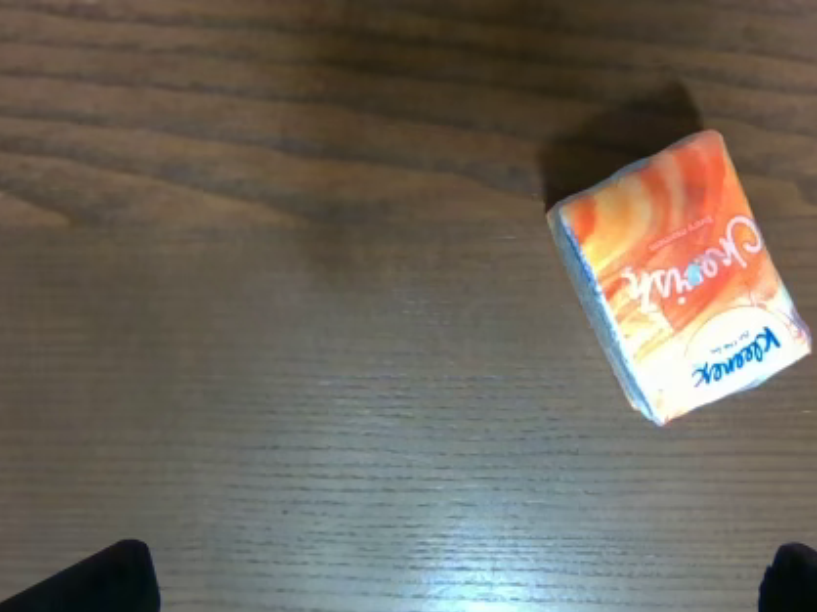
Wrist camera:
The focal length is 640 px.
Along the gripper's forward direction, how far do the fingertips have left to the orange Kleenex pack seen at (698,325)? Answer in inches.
Still 3.8 inches.
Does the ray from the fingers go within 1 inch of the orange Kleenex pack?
no
